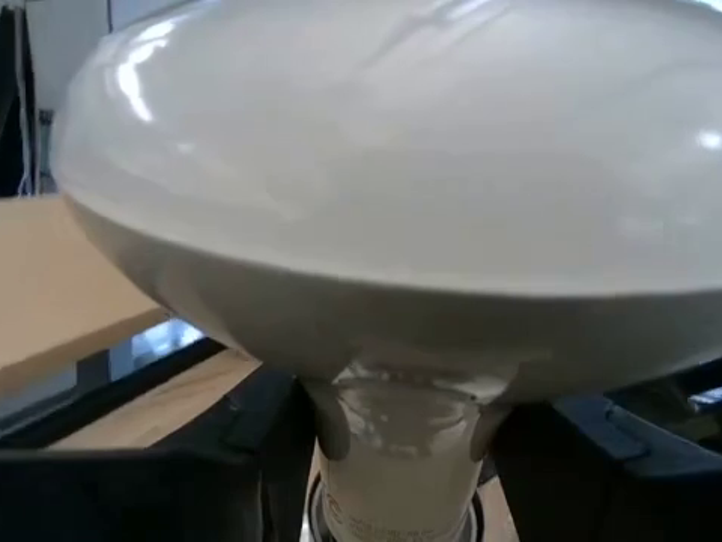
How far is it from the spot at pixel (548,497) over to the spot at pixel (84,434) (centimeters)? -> 50
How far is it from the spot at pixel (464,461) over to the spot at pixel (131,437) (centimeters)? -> 47
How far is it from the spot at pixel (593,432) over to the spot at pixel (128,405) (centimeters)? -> 54
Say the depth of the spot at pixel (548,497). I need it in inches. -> 3
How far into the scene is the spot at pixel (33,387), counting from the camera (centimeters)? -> 47
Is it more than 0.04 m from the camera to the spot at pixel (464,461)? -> yes
